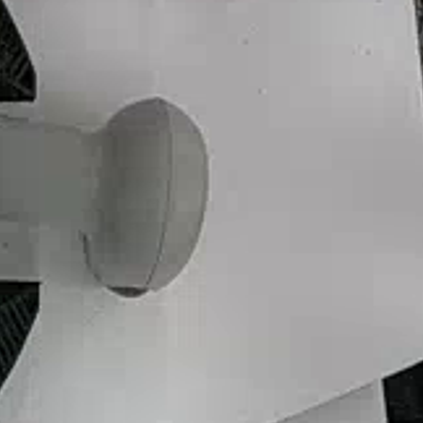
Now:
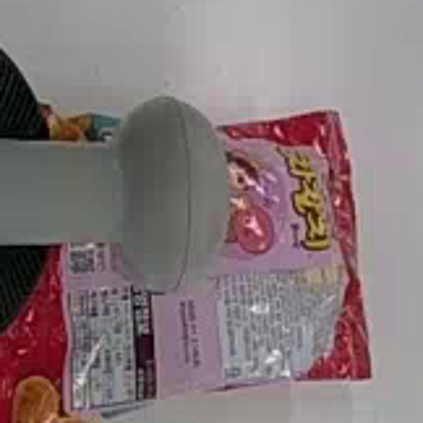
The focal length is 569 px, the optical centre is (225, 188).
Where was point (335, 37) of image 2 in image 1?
out of view
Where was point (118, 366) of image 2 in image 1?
out of view
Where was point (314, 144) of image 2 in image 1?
out of view
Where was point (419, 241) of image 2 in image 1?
out of view
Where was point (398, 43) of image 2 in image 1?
out of view
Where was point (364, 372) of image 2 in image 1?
out of view
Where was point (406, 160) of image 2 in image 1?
out of view
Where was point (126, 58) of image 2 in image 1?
out of view
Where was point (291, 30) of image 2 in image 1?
out of view
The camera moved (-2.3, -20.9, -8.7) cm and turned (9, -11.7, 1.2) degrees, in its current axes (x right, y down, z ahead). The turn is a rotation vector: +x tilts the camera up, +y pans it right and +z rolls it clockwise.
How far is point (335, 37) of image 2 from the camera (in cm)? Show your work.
Match in image 1: out of view, so can't triangulate
Estimated depth ≈ 50.9 cm
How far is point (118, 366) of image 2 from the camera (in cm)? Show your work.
Match in image 1: out of view, so can't triangulate
Estimated depth ≈ 26.6 cm
